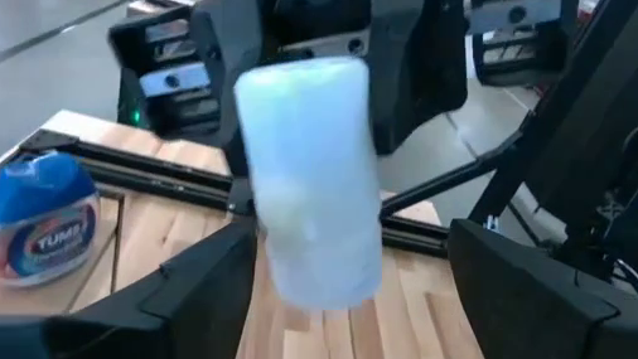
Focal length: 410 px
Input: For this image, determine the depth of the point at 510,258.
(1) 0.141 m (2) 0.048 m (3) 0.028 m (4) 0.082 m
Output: 4
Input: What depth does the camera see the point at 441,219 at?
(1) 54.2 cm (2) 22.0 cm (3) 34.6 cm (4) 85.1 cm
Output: 4
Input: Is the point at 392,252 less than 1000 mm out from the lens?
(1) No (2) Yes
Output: 2
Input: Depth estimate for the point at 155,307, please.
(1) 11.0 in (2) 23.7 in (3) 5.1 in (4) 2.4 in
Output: 4
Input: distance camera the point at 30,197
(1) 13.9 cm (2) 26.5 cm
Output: 2
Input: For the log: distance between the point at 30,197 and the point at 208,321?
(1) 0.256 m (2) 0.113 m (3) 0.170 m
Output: 1
